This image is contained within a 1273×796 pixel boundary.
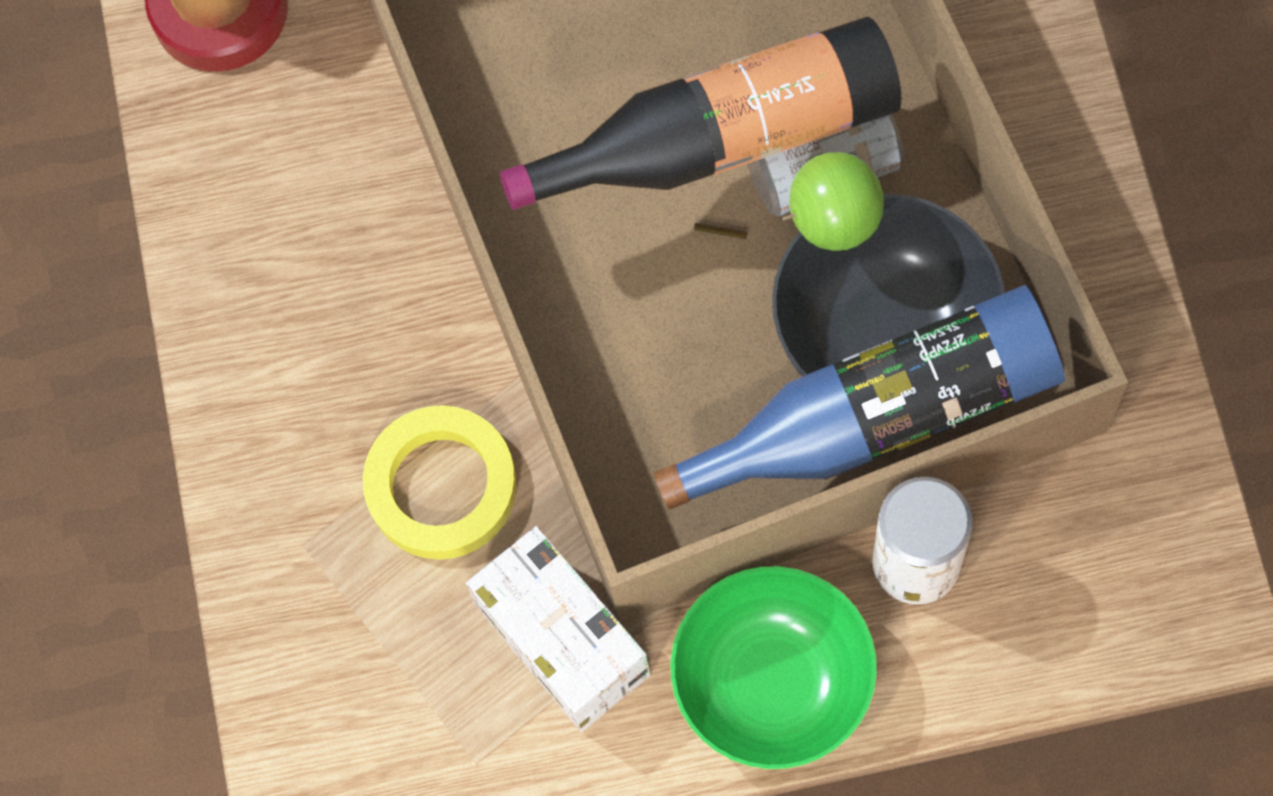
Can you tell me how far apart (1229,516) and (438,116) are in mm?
697

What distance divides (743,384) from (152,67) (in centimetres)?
55.7

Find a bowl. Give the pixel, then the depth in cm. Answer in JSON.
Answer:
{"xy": [773, 668], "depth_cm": 189.9}

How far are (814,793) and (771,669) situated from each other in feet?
2.878

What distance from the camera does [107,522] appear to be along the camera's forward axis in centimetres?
287.6

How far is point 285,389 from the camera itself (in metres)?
1.991

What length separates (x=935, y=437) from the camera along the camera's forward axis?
6.392 ft

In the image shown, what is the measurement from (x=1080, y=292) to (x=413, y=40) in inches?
23.26

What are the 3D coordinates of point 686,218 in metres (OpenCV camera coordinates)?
(0.040, -0.142, 2.014)

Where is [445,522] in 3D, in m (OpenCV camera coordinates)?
(-0.146, 0.095, 1.949)

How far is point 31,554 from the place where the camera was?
2869mm

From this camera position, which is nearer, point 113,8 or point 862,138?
point 862,138

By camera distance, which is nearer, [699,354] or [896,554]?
[896,554]

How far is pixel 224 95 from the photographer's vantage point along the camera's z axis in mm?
2073

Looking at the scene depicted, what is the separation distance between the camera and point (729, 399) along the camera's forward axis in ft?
6.449

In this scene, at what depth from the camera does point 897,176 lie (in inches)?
79.39

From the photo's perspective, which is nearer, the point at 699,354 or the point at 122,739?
the point at 699,354

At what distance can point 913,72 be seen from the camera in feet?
6.706
